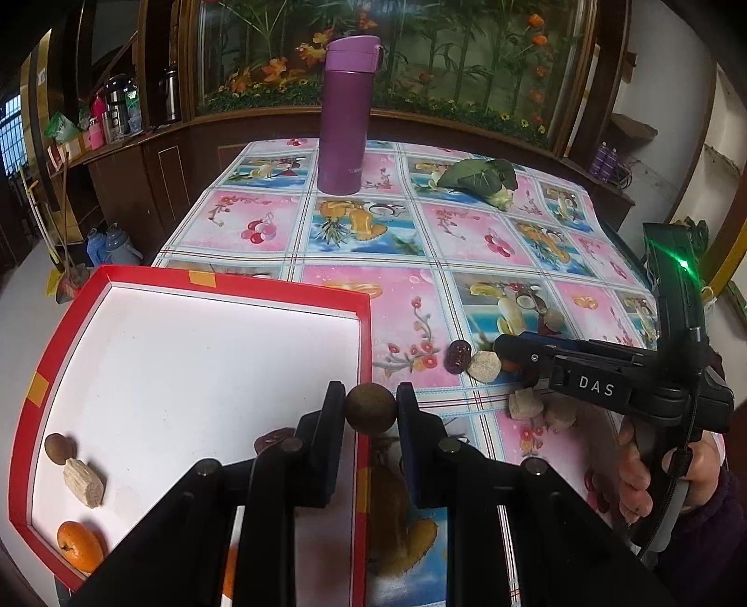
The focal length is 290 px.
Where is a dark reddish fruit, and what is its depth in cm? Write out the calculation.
Location: (457, 357)
Edges: (452, 373), (463, 340)
Size in the image = sqrt((463 - 452)^2 + (373 - 340)^2) = 35 px
Physical size: about 2.6 cm
Depth = focal length * physical size / size in the image = 290 * 2.6 / 35 = 21.5 cm
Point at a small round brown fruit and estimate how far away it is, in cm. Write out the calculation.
Location: (369, 403)
Edges: (366, 383), (374, 435)
Size in the image = sqrt((374 - 366)^2 + (435 - 383)^2) = 53 px
Physical size: about 2.2 cm
Depth = focal length * physical size / size in the image = 290 * 2.2 / 53 = 12.0 cm
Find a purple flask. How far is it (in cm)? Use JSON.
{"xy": [341, 110], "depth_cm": 27.9}
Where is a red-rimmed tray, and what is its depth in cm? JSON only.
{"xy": [162, 370], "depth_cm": 16.3}
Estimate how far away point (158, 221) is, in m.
1.07
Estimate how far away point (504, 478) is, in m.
0.07
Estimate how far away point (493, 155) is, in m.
1.10
